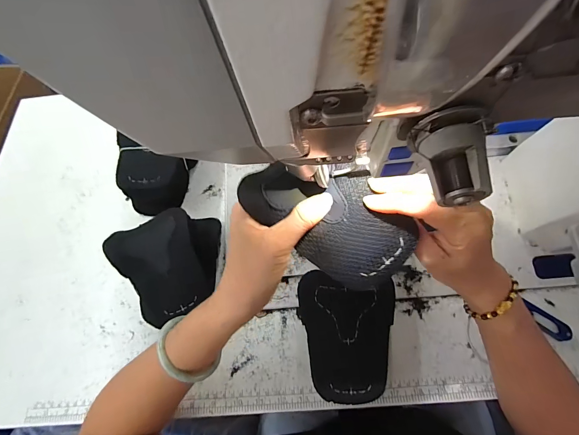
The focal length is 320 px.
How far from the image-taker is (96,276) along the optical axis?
0.449 m

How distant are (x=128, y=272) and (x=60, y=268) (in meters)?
0.151

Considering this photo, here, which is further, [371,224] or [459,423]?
[459,423]

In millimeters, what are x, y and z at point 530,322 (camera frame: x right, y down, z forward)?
(214, 93, 272)

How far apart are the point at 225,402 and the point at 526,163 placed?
17.65 inches

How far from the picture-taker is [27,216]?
1.640 ft

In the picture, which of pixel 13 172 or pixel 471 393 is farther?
pixel 13 172

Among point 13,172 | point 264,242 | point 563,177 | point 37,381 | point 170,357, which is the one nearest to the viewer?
point 264,242

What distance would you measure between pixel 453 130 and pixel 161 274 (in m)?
0.356

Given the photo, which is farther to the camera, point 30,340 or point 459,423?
point 459,423

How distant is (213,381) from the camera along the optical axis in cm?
37.7

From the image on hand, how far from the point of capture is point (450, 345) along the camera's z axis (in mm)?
360

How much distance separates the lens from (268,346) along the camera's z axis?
388 millimetres

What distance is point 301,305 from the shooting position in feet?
1.184

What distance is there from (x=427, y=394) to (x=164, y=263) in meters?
0.335

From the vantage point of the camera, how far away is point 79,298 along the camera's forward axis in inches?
17.59

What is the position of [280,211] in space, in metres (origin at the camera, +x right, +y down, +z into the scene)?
(-0.006, -0.004, 0.241)

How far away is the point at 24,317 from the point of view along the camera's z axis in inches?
17.05

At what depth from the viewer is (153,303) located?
1.282 feet

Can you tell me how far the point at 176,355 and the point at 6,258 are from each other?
14.21 inches

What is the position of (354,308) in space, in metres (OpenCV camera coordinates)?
(0.072, 0.100, 0.344)

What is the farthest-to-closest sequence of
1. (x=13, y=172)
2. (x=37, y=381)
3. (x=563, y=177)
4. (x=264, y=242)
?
1. (x=13, y=172)
2. (x=37, y=381)
3. (x=563, y=177)
4. (x=264, y=242)
